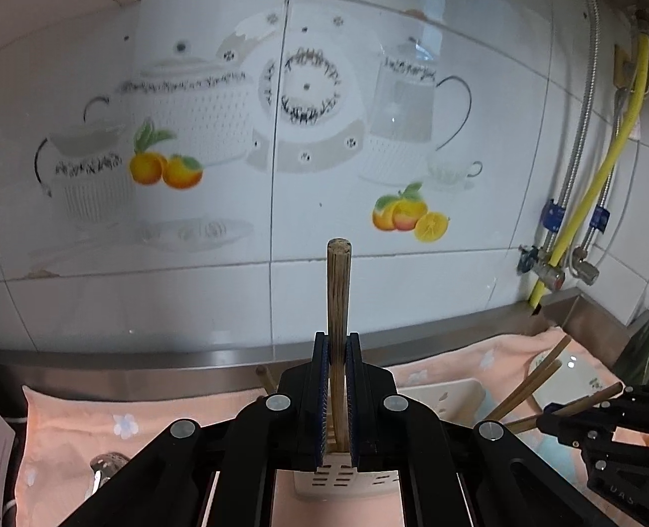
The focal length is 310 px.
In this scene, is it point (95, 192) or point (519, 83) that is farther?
point (519, 83)

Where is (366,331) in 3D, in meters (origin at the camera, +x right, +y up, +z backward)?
(0.053, -0.086, -0.382)

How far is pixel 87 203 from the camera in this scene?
0.212 meters

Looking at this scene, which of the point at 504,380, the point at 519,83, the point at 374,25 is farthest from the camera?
the point at 504,380

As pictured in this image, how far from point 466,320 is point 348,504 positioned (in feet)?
0.992

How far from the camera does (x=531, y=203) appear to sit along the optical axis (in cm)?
35.9

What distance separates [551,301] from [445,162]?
39.9cm

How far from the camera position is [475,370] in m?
0.453

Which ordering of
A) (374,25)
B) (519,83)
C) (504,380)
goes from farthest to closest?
1. (504,380)
2. (519,83)
3. (374,25)

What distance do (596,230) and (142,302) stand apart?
2.580 feet

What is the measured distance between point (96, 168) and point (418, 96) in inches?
11.64

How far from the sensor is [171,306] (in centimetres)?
28.9

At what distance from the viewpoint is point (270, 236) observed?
28.3 cm

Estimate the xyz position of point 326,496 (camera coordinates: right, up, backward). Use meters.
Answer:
(-0.001, -0.260, -0.273)

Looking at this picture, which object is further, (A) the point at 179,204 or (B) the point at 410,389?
(B) the point at 410,389

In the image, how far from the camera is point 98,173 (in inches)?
8.03

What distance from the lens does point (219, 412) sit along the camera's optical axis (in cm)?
31.8

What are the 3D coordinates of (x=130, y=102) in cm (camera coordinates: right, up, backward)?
(-15.7, 12.8, -18.6)

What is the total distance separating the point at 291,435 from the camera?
0.214ft

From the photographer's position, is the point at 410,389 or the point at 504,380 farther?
the point at 504,380

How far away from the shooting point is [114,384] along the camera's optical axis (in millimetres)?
283

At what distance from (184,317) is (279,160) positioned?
0.186 metres

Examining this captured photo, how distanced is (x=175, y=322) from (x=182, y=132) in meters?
0.193
